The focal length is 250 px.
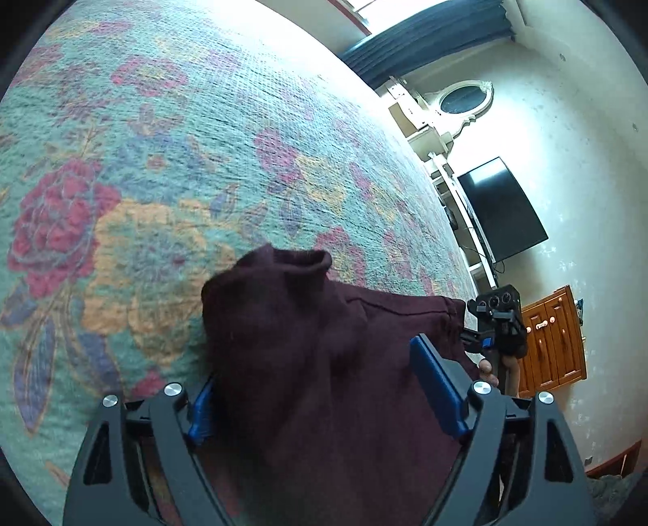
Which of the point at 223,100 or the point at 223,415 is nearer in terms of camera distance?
the point at 223,415

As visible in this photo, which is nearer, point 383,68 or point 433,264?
point 433,264

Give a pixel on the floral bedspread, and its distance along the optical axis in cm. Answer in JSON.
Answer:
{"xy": [162, 162], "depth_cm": 9.7}

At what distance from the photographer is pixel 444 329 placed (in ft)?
0.824

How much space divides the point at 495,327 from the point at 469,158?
8.101ft

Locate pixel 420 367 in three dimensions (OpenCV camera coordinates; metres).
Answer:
(0.043, 0.043, 0.101)

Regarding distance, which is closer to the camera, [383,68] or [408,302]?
[408,302]

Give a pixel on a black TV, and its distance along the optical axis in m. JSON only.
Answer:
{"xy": [498, 210], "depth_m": 1.657}

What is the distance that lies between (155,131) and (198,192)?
0.051 metres

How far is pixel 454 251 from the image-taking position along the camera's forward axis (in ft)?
2.039

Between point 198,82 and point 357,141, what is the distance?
0.282 metres

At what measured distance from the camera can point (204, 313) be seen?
3.37 inches

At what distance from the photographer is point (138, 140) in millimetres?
88

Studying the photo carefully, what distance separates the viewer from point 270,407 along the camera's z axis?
80mm

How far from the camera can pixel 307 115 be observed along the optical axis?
26.1 centimetres

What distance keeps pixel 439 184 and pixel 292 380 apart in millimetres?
2333

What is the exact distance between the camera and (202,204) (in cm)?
11.0

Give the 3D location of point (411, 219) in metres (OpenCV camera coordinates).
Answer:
(0.145, -0.090, 0.395)

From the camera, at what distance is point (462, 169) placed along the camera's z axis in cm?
206.2
